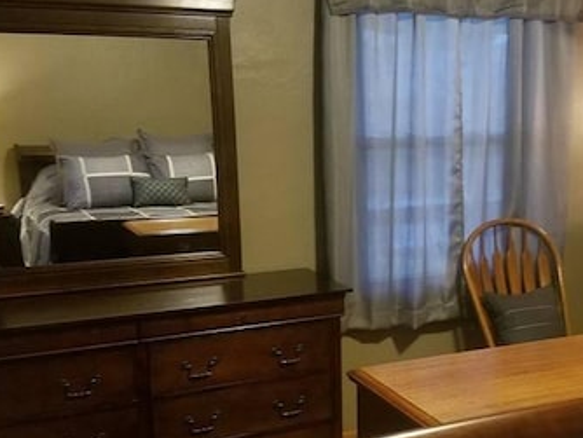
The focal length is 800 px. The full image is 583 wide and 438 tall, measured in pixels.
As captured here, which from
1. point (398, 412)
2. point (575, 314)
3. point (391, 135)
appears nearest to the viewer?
point (398, 412)

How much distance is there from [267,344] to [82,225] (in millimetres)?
766

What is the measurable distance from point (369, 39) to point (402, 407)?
1617 millimetres

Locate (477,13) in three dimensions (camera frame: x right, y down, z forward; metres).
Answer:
(0.74, -0.82, 3.20)

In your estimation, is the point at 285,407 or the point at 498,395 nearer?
the point at 498,395

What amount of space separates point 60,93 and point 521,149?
182cm

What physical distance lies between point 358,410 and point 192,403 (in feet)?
2.03

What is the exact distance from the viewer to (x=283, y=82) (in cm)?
310

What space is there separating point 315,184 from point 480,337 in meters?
1.04

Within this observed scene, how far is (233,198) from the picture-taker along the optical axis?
304 centimetres

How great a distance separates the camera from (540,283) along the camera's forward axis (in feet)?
11.0

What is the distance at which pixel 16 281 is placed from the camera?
110 inches

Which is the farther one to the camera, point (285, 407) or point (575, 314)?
point (575, 314)

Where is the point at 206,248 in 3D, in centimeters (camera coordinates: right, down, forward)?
(-31, 11, 304)

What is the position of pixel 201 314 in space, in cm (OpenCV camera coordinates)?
(-28, 31, 259)

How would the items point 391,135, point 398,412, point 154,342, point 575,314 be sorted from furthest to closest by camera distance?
point 575,314, point 391,135, point 154,342, point 398,412

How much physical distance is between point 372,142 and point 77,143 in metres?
1.08

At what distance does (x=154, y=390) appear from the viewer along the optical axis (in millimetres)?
2568

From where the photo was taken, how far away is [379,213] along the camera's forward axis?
3.20 m

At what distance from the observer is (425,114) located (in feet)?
10.5

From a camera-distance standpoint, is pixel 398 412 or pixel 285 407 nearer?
pixel 398 412

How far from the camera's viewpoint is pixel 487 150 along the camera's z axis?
3346 millimetres

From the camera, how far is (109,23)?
285 cm
